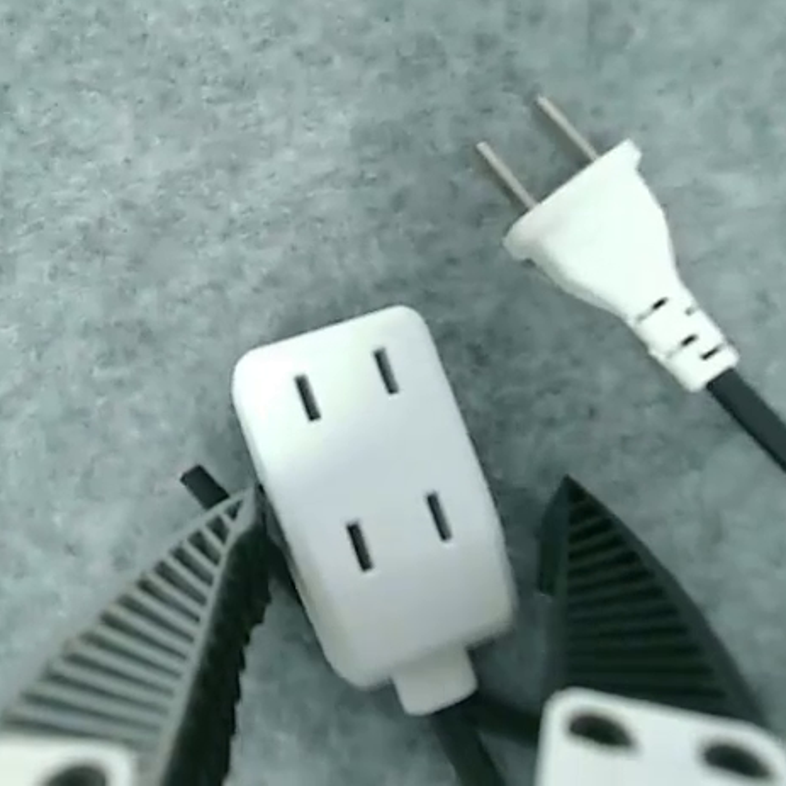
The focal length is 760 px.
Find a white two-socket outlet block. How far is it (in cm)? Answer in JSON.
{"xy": [347, 411], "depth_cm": 11.8}
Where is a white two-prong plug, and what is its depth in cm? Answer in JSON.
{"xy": [596, 235], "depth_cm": 12.1}
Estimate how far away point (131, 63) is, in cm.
15.7
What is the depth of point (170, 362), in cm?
14.2
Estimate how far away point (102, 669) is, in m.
0.087
